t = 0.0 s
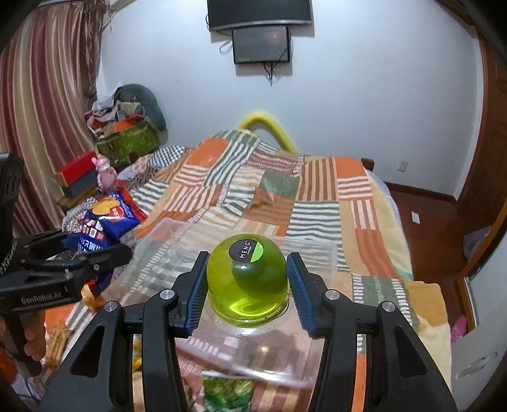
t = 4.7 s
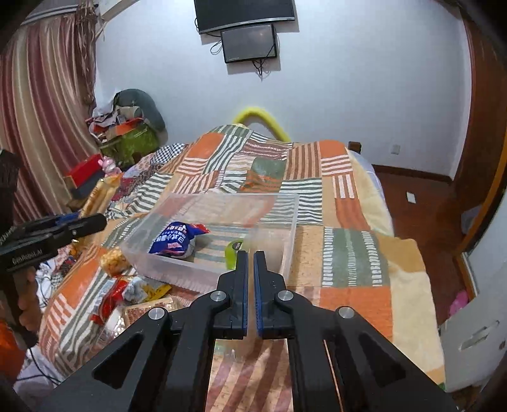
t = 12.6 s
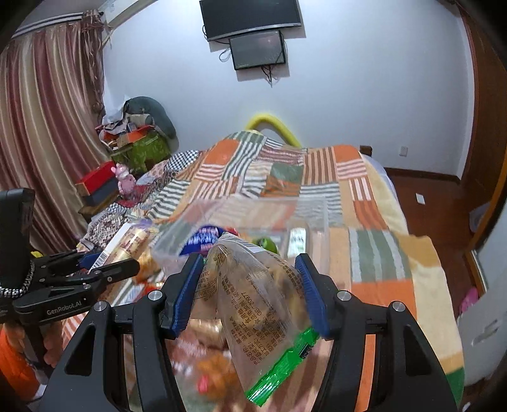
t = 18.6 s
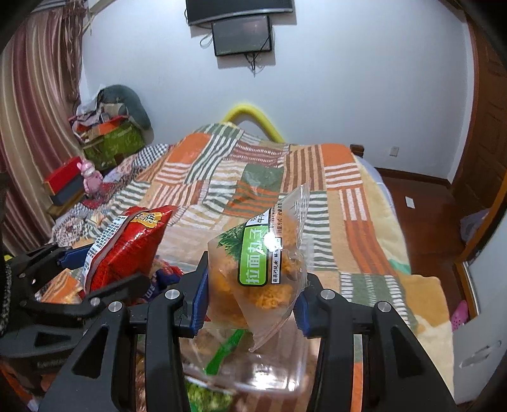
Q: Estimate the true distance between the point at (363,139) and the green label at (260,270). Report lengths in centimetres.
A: roughly 162.6cm
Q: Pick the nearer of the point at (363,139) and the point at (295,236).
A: the point at (295,236)
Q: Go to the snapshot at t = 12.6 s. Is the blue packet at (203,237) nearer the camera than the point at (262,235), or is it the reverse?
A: the blue packet at (203,237)
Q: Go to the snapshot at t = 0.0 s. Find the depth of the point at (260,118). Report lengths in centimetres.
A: roughly 135.8cm
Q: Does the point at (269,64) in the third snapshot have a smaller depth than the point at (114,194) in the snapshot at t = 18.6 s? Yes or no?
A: no
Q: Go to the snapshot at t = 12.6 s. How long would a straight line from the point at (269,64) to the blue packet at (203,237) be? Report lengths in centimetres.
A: roughly 140.8cm
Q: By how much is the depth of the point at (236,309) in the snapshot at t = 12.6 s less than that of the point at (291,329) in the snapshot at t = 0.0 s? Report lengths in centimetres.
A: 10.0cm
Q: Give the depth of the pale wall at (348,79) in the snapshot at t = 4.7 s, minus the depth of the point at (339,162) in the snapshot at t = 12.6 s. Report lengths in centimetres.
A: 45.6cm
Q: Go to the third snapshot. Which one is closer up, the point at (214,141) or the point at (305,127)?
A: the point at (305,127)
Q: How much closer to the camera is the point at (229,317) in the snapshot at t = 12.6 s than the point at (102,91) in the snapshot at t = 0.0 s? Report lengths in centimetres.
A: 127.0cm
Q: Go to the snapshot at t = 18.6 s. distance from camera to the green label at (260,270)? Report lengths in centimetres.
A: roughly 8.4cm
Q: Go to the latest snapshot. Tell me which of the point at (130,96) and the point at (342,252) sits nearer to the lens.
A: the point at (342,252)
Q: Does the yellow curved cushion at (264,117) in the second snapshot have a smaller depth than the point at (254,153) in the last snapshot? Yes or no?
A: no
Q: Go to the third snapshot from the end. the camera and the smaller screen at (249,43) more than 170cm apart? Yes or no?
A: no
